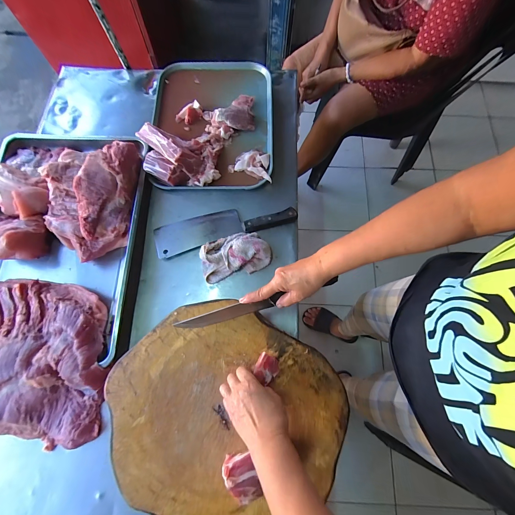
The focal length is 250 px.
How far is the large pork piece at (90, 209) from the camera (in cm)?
63.5
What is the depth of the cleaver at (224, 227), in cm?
64.1
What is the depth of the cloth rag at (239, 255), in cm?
61.1
